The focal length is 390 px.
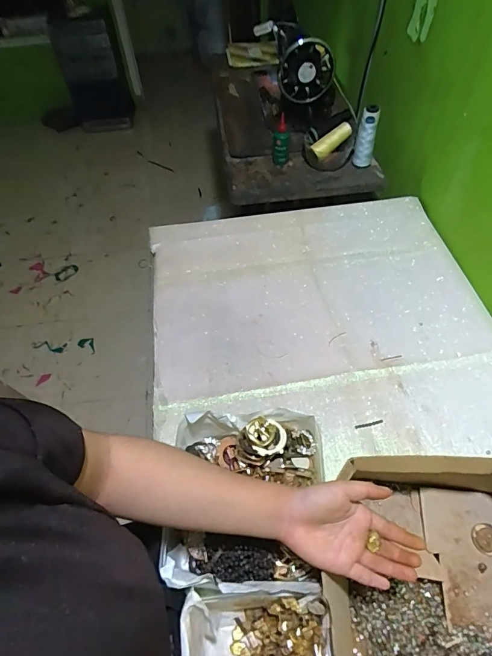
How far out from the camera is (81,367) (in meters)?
1.524

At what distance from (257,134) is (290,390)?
725 millimetres

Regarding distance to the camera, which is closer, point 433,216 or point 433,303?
point 433,303

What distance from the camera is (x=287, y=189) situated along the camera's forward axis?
92.6cm

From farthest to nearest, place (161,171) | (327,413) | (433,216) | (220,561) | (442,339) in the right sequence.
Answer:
1. (161,171)
2. (433,216)
3. (442,339)
4. (327,413)
5. (220,561)

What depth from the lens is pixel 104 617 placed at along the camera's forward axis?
0.208 metres

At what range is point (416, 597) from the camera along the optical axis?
44.8 cm

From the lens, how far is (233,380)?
643 mm

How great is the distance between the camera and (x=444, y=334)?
26.59 inches

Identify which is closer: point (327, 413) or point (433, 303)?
point (327, 413)

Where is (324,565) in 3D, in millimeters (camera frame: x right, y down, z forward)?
(78, 235, 385)

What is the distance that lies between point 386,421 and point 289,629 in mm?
301

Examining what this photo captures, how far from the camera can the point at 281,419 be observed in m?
0.528

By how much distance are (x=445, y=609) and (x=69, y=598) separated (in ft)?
1.422

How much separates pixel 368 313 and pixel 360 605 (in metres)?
0.441

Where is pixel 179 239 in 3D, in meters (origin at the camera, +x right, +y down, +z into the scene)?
(-0.141, -0.189, 0.833)

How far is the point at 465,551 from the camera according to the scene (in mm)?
462

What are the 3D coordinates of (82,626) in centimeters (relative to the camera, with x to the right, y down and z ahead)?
(-8.2, 15.0, 19.6)

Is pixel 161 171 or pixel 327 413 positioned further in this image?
pixel 161 171

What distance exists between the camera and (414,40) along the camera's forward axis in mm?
785

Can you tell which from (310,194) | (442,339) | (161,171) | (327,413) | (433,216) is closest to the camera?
(327,413)

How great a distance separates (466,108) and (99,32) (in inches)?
74.33

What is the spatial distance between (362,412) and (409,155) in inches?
24.77
